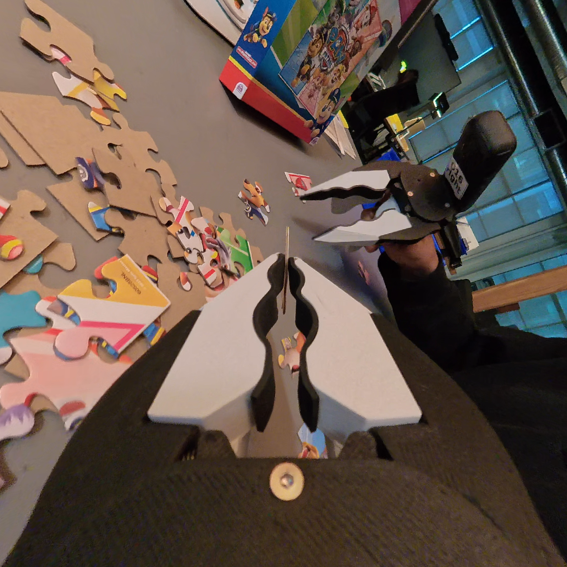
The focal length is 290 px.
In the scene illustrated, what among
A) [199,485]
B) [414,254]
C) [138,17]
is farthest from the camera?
[414,254]

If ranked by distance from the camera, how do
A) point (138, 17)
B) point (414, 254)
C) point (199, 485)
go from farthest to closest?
point (414, 254)
point (138, 17)
point (199, 485)

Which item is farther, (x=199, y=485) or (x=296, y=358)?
(x=296, y=358)

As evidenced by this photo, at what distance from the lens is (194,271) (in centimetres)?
18.6

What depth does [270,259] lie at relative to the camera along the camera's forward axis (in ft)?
0.41

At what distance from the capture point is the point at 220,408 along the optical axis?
66 millimetres

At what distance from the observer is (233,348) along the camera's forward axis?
0.270 feet

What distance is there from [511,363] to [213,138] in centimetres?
42.9

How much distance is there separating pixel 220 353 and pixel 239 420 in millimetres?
19

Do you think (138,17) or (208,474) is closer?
(208,474)

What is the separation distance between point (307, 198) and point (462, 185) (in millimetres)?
154

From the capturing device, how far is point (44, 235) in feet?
0.41

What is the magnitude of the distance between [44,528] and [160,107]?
249 millimetres

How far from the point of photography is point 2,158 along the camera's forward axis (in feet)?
0.41

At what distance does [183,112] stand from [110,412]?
0.25m

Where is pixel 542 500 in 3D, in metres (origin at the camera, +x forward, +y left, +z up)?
(0.220, -0.206, -0.173)

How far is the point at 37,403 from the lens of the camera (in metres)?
0.11

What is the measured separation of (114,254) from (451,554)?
6.56 inches

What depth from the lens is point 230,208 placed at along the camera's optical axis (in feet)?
0.81

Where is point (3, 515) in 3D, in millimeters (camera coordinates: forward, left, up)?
(92, 88, -73)

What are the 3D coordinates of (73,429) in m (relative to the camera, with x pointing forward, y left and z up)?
(0.112, 0.081, -0.056)

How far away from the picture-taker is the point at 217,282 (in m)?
0.20
